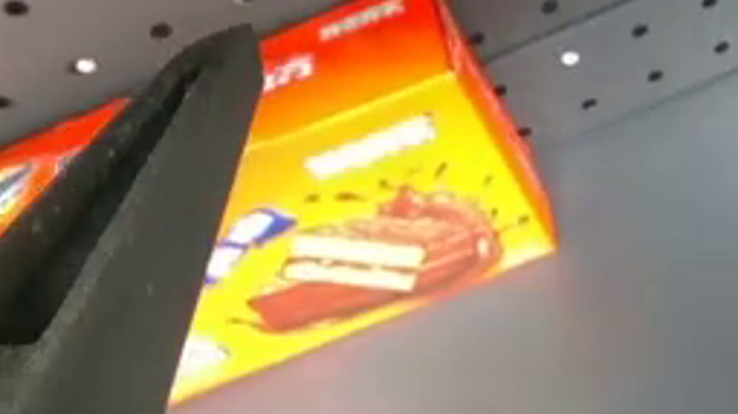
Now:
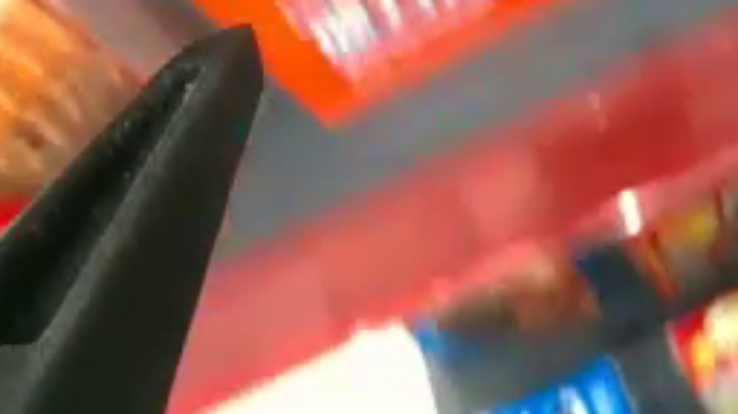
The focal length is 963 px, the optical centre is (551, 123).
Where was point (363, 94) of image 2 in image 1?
out of view
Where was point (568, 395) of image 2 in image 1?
out of view
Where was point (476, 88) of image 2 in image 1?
out of view
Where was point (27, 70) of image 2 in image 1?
out of view
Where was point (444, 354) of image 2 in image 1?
out of view
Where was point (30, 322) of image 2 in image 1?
on the gripper
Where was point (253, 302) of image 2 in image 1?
out of view
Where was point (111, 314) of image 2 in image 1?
on the gripper
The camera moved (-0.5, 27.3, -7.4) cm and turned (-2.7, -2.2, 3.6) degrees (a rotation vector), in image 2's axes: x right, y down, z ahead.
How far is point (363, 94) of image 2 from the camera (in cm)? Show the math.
Match in image 1: out of view, so can't triangulate
Depth by eye ~ 26.9 cm
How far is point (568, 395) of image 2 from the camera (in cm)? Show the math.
Match in image 1: out of view, so can't triangulate
Depth by eye ~ 54.1 cm
